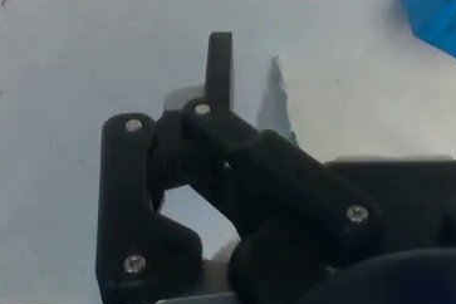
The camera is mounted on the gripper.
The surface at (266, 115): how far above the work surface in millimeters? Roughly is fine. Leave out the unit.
0
